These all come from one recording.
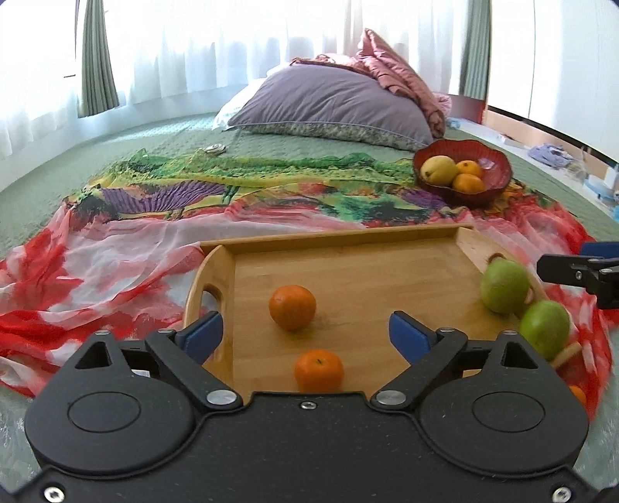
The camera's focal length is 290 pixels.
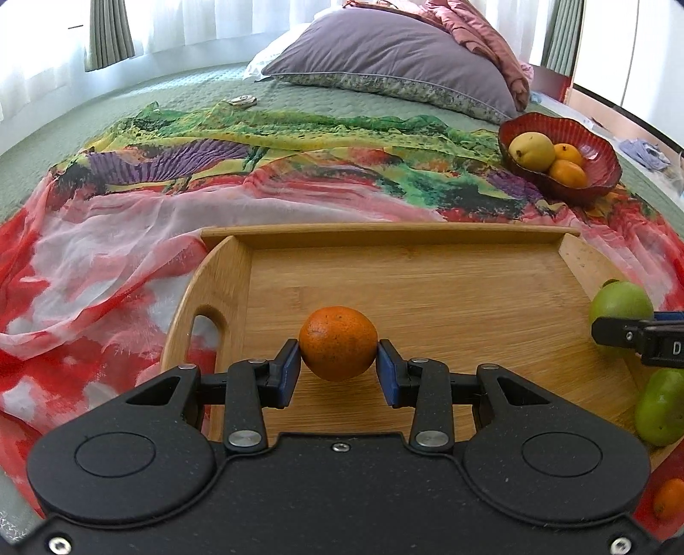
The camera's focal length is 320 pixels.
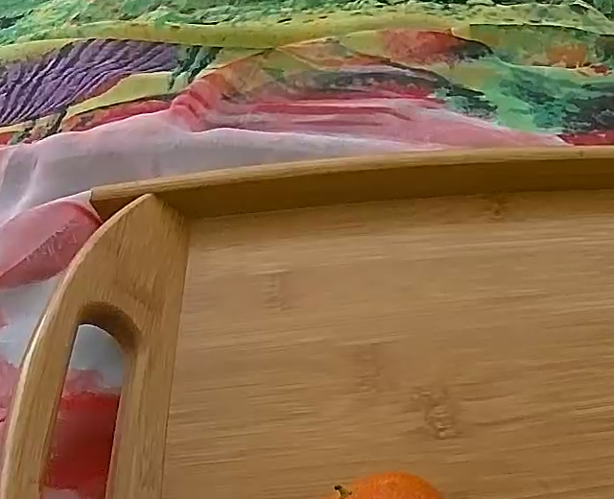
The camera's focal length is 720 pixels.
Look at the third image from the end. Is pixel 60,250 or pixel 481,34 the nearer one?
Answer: Pixel 60,250
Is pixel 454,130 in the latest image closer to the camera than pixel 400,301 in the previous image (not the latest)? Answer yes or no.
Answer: No
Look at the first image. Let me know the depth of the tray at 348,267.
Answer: Approximately 12.7 inches
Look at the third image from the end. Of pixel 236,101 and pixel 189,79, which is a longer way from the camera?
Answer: Pixel 189,79
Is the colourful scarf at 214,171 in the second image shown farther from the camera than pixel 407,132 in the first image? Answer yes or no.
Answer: No
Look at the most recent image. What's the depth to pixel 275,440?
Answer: Approximately 8.0 inches
